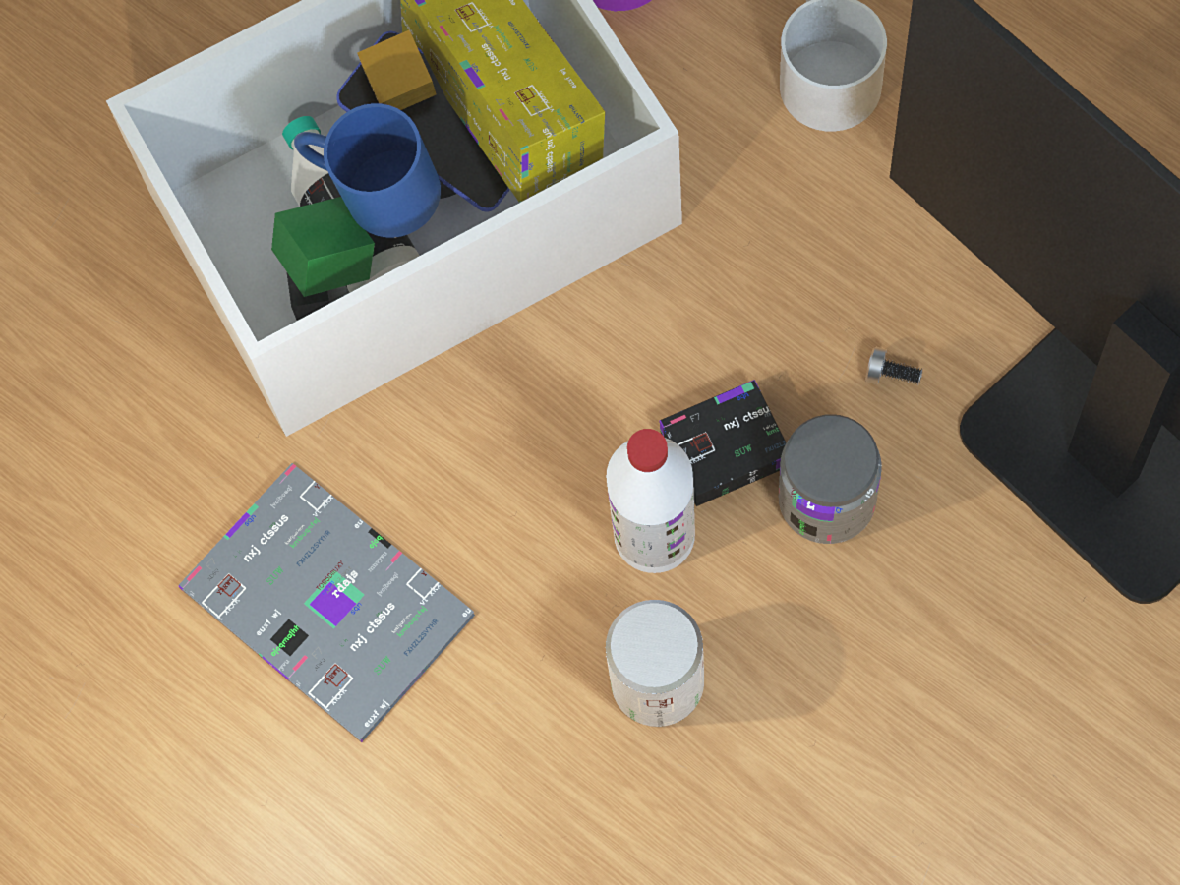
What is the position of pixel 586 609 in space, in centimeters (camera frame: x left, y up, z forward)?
(0.3, -13.4, 211.4)

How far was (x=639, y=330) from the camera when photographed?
7.204ft

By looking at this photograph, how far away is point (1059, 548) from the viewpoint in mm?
2112

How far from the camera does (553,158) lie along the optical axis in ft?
6.80

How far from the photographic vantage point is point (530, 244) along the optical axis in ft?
6.90

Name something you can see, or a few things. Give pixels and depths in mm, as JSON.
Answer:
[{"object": "book", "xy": [326, 602], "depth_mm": 2117}, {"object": "block", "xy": [397, 72], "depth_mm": 2106}]

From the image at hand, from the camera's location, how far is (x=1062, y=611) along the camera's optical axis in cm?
209.4

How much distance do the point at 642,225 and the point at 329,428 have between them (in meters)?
0.31

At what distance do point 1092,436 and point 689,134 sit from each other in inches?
17.69

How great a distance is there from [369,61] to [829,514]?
0.52m

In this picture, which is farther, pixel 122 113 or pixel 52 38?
pixel 52 38

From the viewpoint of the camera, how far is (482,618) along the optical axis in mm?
2116

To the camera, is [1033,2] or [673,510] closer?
[673,510]

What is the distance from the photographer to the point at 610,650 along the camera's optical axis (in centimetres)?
198.8

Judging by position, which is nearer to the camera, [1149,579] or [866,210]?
[1149,579]

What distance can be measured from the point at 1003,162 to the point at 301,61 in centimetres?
62.2

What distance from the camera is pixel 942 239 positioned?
2211 mm

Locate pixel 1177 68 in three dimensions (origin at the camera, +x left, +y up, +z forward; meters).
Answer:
(-0.505, 0.322, 2.256)
